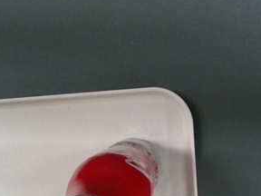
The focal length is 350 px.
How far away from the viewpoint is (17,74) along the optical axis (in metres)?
0.34

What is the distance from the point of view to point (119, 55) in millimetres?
328

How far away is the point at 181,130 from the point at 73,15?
0.478 feet

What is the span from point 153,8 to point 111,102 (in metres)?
0.09

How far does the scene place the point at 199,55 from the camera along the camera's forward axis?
32.0cm

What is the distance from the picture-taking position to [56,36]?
0.34 meters

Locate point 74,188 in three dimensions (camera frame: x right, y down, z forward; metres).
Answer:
(-0.032, 0.051, 0.196)

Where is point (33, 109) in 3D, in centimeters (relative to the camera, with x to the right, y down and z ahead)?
(-9.1, 1.1, 33.5)

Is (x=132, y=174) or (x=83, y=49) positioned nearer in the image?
(x=132, y=174)

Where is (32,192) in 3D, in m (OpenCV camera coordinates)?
(-0.094, 0.091, 0.332)

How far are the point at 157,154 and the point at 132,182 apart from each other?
12.1 centimetres

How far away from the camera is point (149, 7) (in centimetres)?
32.7

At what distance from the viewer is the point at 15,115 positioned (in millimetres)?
337

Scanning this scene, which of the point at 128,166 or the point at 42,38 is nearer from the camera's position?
the point at 128,166

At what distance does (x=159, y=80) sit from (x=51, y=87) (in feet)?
0.34

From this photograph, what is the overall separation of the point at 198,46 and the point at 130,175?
16.0 cm

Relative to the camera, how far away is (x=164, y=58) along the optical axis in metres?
0.32

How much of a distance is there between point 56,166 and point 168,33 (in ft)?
0.53

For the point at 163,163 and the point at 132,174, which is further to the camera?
the point at 163,163

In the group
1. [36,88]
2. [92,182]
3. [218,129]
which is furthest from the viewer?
[36,88]

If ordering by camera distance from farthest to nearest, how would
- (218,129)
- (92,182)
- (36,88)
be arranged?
(36,88), (218,129), (92,182)

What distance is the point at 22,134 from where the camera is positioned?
33.5 cm

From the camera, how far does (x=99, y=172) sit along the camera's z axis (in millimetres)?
201
